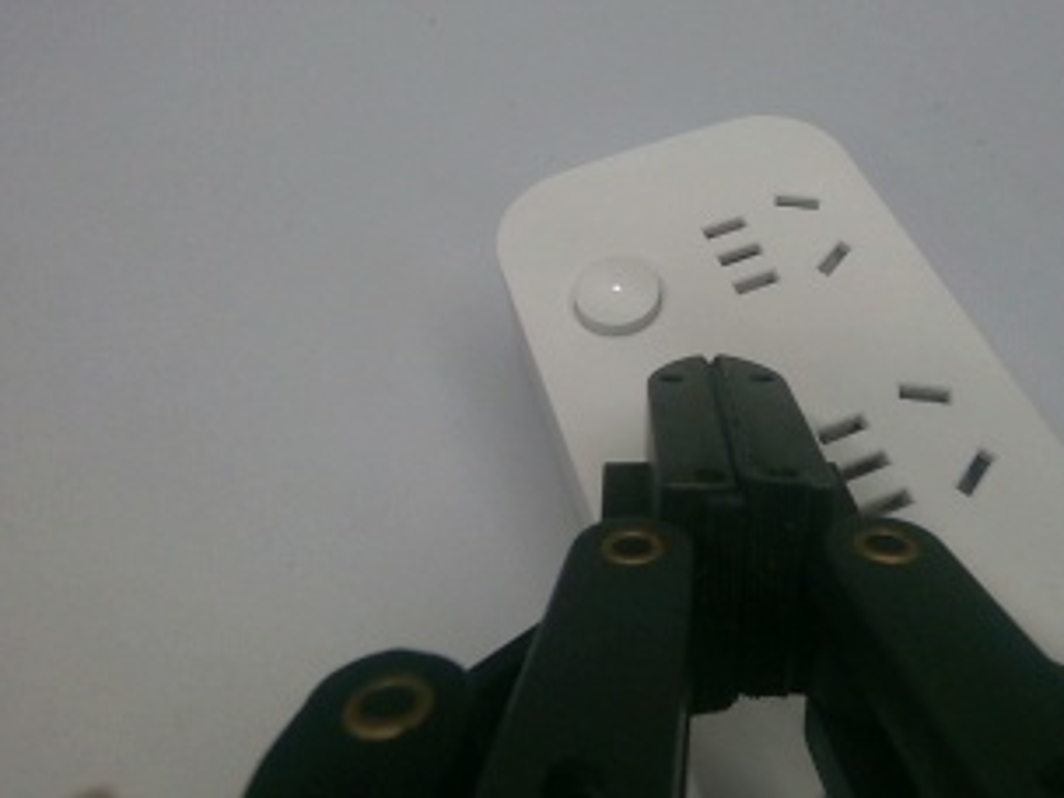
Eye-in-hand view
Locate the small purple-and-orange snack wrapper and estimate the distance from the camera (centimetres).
I can't see the small purple-and-orange snack wrapper here.

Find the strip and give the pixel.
column 757, row 285

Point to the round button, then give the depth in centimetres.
column 617, row 292, 13.1 cm

